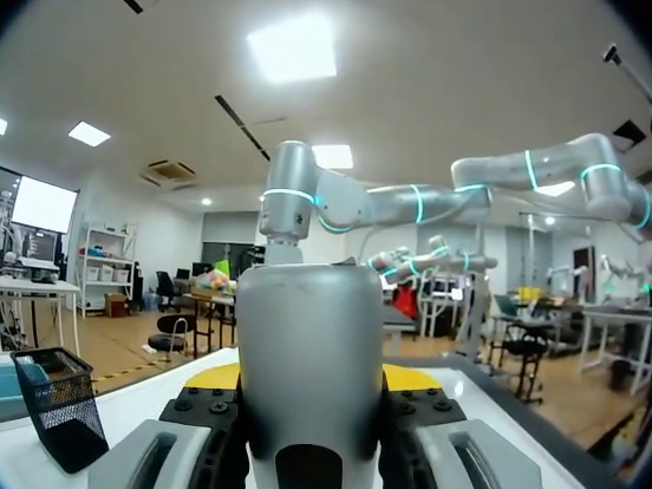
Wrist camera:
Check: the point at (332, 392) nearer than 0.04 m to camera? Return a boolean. false
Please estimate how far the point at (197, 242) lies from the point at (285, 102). 4.77 m
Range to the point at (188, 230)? 5.48 m
